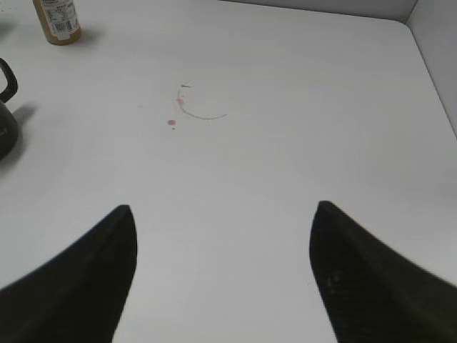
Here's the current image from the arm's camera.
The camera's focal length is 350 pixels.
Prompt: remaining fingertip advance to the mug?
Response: 26.7 cm

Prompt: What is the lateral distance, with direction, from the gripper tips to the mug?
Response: 22.8 cm left

